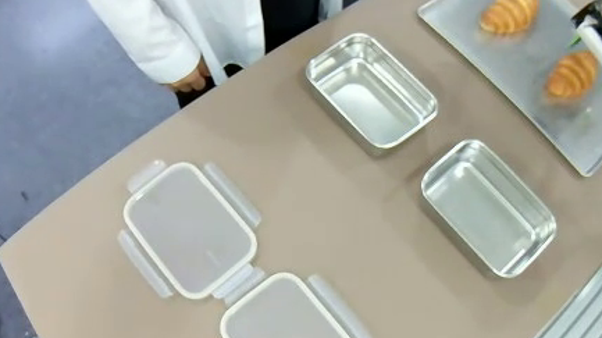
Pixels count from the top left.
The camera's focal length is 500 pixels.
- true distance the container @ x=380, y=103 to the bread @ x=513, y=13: 12.3 in
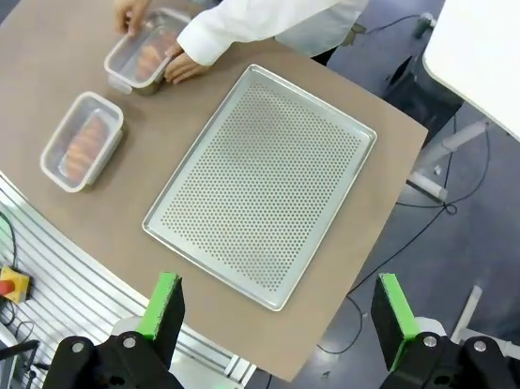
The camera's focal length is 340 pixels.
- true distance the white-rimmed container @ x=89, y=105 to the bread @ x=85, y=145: 3.6 in
